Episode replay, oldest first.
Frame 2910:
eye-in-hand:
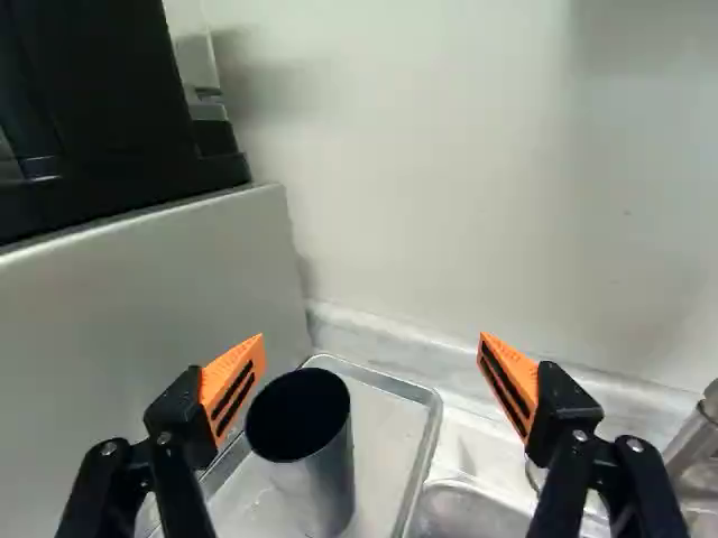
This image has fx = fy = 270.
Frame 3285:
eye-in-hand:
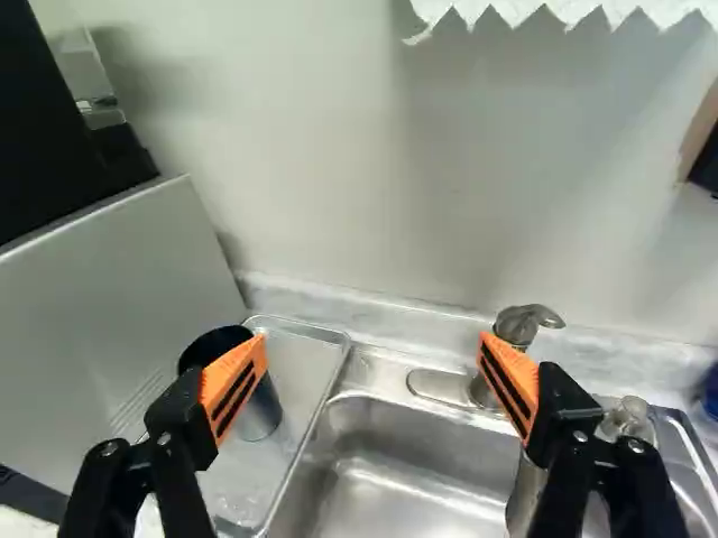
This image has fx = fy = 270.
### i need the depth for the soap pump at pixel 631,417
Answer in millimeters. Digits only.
366

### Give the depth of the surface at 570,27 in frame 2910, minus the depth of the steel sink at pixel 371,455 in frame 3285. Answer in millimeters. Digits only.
-303

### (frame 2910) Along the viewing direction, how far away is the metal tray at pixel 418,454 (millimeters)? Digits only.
347

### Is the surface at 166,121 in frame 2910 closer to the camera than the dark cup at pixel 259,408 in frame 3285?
yes

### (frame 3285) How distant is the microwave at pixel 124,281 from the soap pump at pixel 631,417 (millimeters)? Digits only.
698

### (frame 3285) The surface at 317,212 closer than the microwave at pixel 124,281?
no

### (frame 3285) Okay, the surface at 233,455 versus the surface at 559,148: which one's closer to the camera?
surface at 559,148

